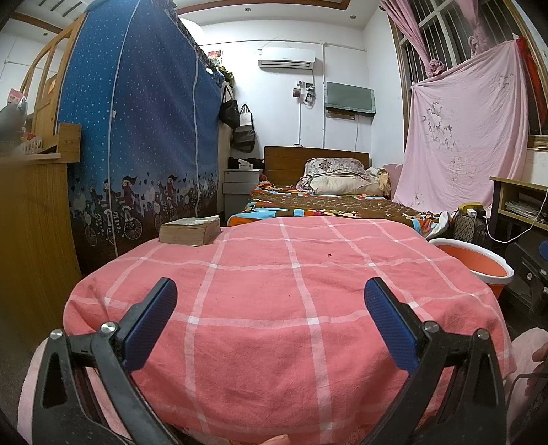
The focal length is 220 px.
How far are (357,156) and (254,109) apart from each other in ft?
5.016

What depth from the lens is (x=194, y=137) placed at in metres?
1.321

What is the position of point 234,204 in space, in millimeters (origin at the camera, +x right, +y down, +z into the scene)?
(-448, -211, 2466)

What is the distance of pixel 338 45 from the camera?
2.385 meters

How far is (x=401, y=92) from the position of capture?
5.857ft

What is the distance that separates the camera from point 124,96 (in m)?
0.603

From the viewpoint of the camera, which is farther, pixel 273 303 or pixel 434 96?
pixel 434 96

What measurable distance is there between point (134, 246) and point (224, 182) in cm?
173.0

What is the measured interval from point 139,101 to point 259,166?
2.054m

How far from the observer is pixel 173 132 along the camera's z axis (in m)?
1.033

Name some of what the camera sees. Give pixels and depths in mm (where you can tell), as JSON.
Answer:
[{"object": "wooden desk", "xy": [27, 212]}, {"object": "bed", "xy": [325, 202]}, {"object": "tiny dark red scrap", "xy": [329, 255], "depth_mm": 304}, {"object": "blue fabric wardrobe", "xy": [137, 134], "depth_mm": 737}, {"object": "thick old book", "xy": [190, 231], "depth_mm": 356}, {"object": "pink checked cloth", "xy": [272, 312], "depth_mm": 186}]

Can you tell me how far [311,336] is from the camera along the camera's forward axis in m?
0.159

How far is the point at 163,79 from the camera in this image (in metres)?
0.824

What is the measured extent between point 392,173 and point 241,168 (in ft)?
5.755

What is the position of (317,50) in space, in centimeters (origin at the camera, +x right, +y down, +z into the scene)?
(65.8, -249.8, 242.1)

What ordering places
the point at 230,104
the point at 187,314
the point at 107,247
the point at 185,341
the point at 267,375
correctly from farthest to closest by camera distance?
the point at 230,104 → the point at 107,247 → the point at 187,314 → the point at 185,341 → the point at 267,375

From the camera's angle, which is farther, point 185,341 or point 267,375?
point 185,341

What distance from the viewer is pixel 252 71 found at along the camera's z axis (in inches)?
99.53
